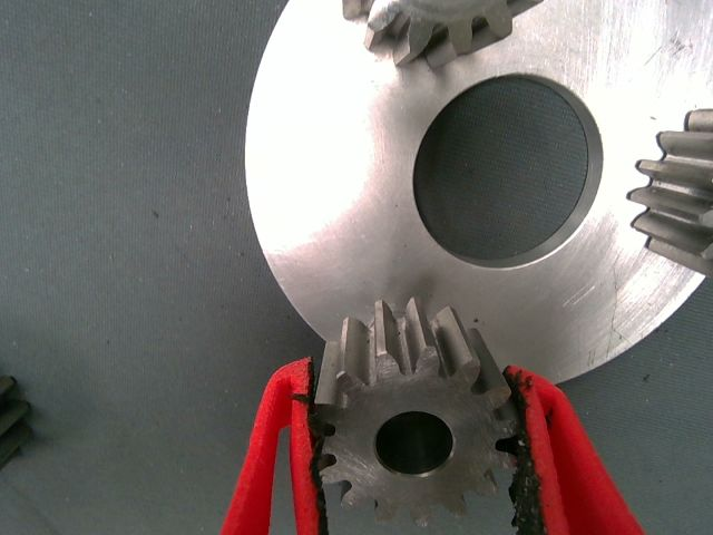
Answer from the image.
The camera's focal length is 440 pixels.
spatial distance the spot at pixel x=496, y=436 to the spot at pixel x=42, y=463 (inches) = 6
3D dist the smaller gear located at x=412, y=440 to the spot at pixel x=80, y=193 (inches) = 4
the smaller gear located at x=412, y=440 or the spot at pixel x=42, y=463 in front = smaller gear located at x=412, y=440
